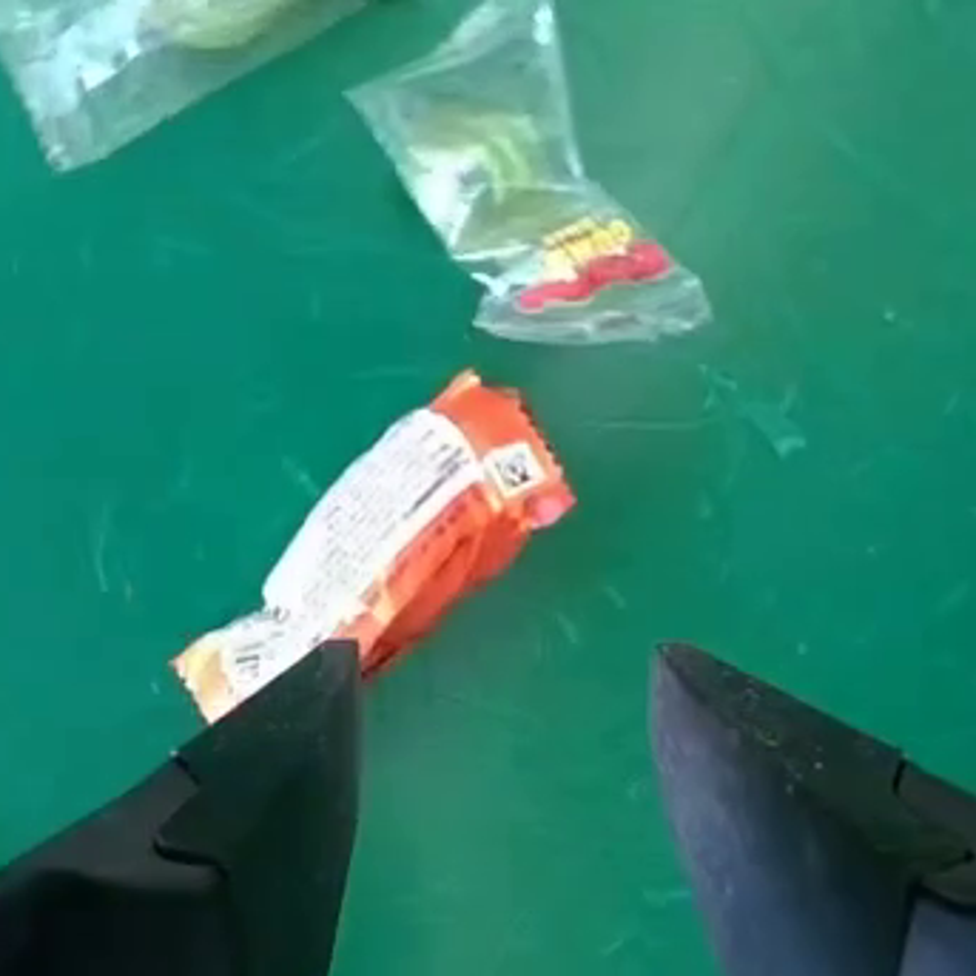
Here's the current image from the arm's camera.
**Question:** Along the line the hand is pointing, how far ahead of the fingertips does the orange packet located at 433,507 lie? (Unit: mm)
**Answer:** 58 mm.

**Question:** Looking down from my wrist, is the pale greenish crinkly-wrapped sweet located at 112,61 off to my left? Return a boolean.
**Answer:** True

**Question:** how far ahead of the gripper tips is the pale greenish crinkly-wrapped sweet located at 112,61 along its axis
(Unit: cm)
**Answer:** 8.4 cm.

